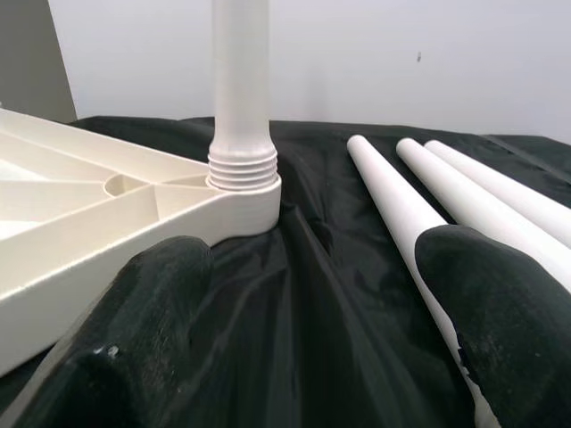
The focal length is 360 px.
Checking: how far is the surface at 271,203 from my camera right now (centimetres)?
~25.2 centimeters
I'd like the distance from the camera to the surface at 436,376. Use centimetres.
~14.8 centimeters
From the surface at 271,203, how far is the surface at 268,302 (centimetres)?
~8.3 centimeters
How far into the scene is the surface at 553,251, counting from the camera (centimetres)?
~19.0 centimeters
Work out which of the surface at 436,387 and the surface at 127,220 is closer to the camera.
the surface at 436,387
